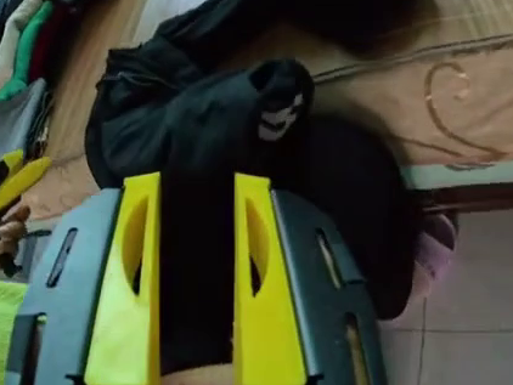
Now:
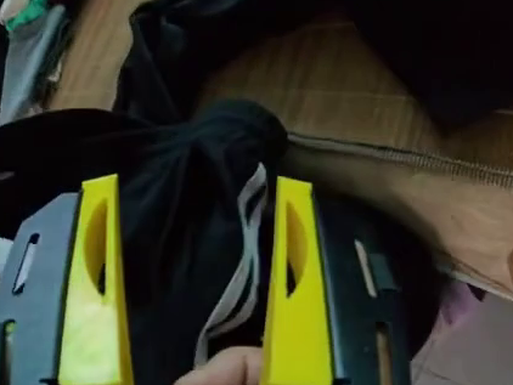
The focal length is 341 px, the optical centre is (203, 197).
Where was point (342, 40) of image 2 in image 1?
[288, 36]
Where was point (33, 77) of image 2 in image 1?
[23, 137]
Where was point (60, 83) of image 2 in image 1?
[48, 141]
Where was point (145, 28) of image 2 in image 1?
[147, 56]
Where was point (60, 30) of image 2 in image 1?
[43, 99]
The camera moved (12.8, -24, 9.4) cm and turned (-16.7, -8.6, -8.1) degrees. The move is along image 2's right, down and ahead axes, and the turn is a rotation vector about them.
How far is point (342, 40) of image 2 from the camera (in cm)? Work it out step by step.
Match in image 1: (288, 36)
Lens distortion: too large to triangulate
Depth by eye ≈ 35.3 cm
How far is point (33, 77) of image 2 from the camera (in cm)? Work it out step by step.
Match in image 1: (23, 137)
Lens distortion: too large to triangulate
Depth by eye ≈ 103.6 cm
